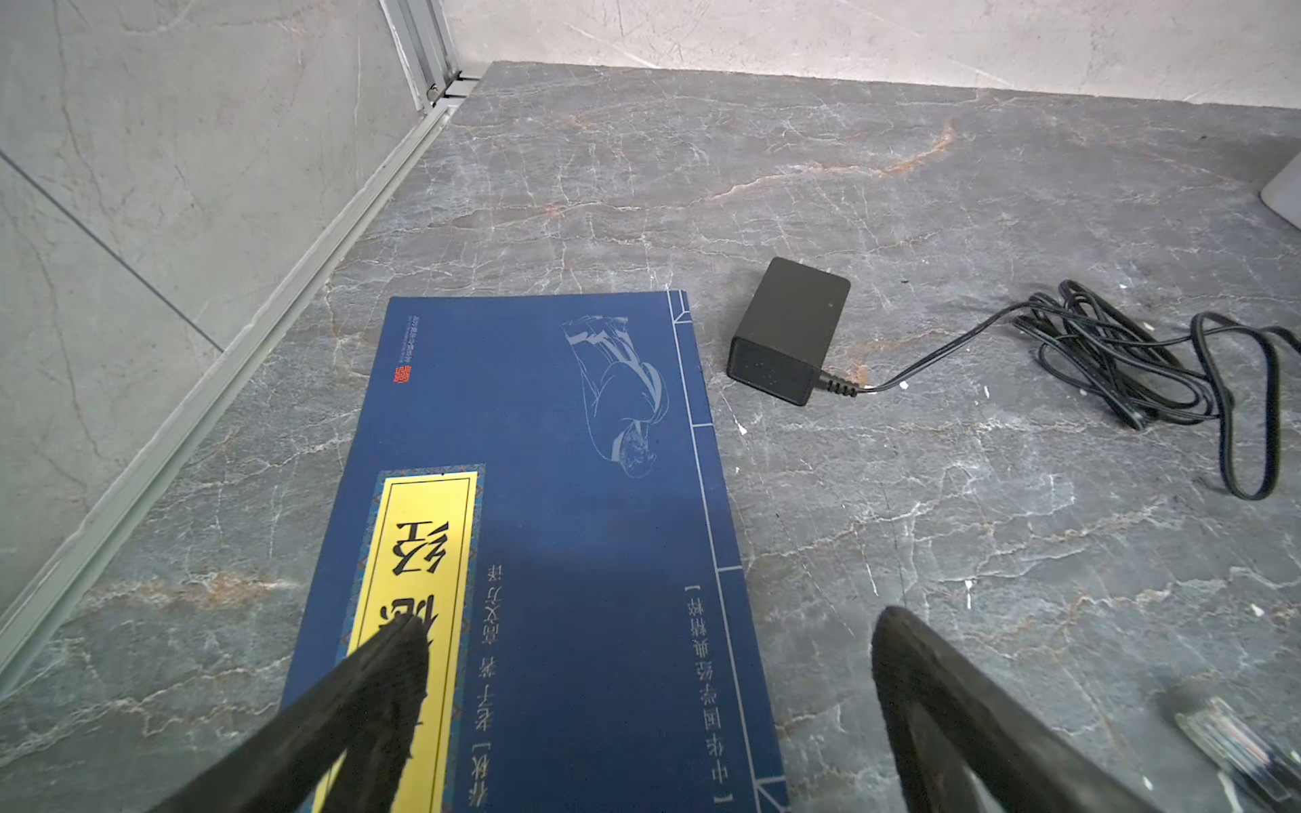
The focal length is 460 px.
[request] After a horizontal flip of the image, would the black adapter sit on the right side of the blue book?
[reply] no
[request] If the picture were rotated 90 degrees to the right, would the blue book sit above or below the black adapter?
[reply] above
